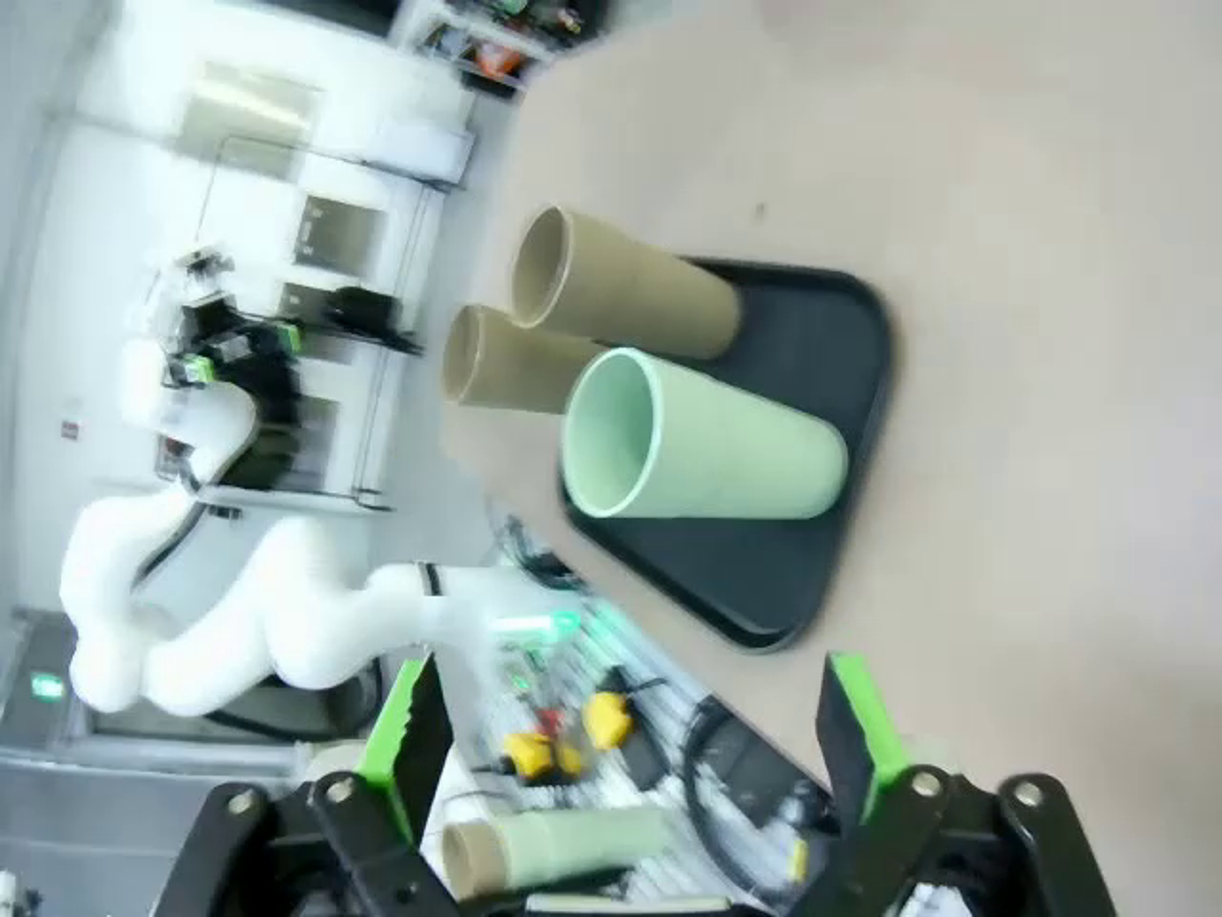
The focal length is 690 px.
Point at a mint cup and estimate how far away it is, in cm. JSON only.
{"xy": [663, 440], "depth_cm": 31.9}
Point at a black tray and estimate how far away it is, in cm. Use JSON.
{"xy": [812, 348], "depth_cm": 44.8}
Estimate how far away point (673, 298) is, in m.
0.466
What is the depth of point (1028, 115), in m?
0.315
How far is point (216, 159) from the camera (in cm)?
320.3
